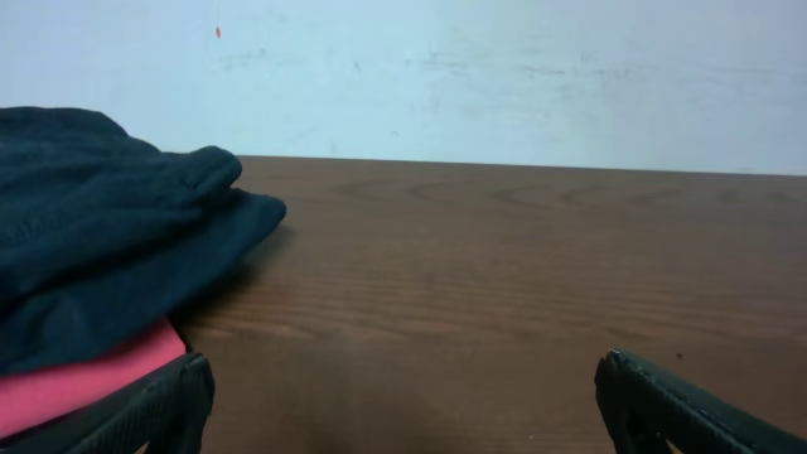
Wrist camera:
end effector lateral offset to the black cloth at (130, 226)	Left 0.176 m.
